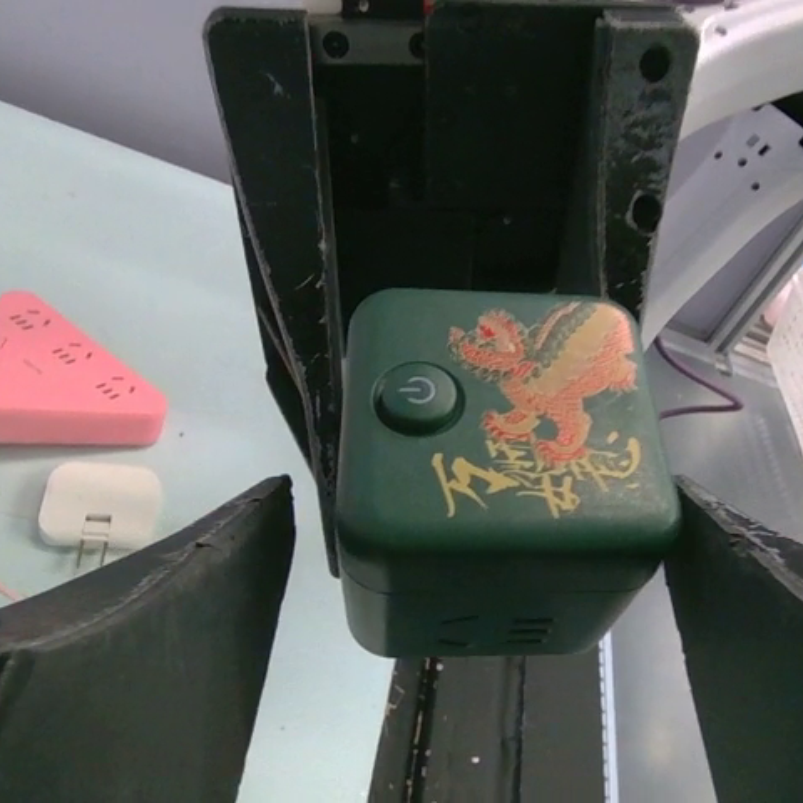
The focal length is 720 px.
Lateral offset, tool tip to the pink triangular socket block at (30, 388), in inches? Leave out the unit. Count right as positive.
-11.2

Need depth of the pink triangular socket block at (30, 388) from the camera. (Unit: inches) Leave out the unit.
17.9

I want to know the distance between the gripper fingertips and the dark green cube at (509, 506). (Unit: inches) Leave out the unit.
1.5

